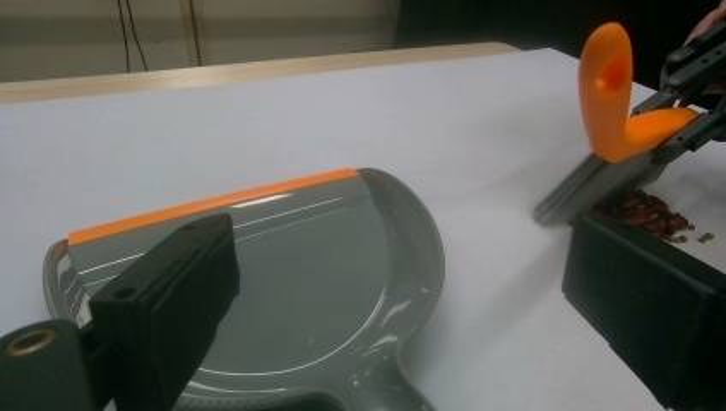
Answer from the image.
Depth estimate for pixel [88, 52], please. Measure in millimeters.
Roughly 1127 mm.

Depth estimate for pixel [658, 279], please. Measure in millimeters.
Roughly 67 mm.

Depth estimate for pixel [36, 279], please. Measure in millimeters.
Roughly 180 mm.

